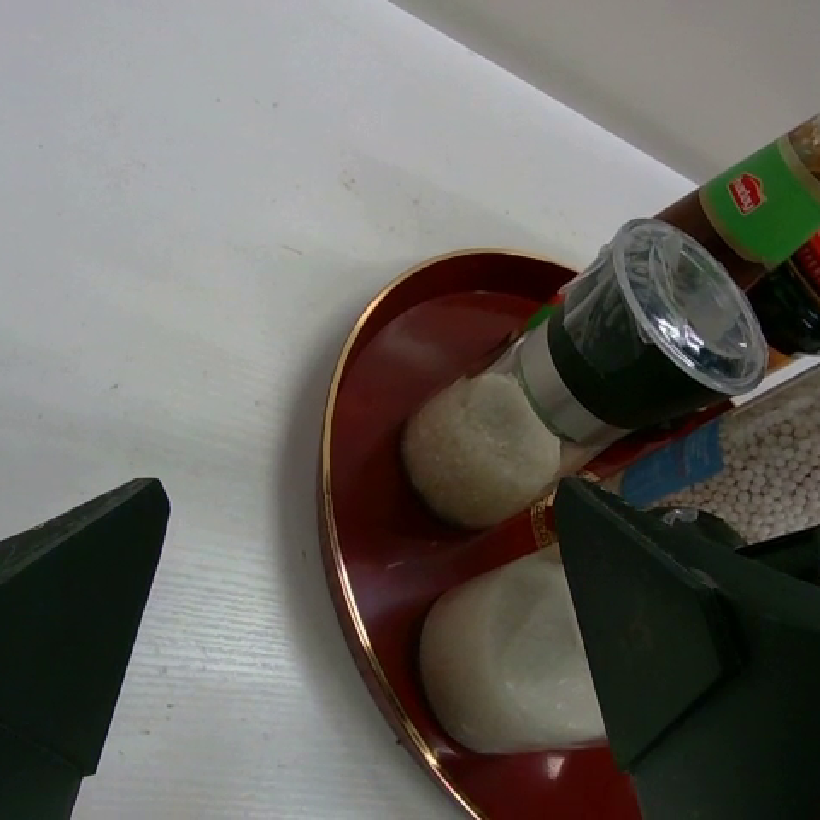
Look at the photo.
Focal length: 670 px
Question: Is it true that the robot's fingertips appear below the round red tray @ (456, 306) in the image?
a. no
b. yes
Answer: b.

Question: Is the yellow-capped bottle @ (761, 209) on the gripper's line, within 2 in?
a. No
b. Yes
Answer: a.

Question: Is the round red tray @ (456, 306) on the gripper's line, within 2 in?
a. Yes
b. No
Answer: b.

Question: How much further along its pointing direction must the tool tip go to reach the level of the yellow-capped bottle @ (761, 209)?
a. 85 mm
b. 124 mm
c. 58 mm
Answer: b.

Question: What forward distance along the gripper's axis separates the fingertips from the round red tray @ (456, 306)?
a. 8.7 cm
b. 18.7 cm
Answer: b.

